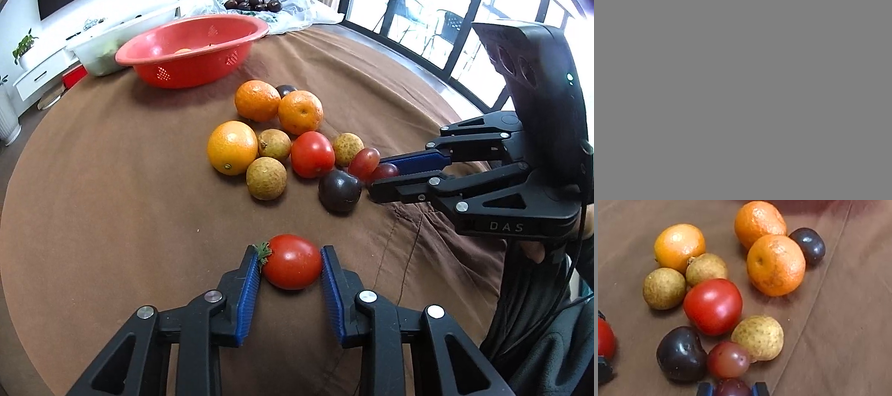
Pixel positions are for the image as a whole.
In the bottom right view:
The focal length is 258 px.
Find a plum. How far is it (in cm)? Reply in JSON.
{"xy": [682, 354], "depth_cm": 12.6}
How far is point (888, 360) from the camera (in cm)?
13.0
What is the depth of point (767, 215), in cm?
16.3
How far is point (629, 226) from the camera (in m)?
0.235
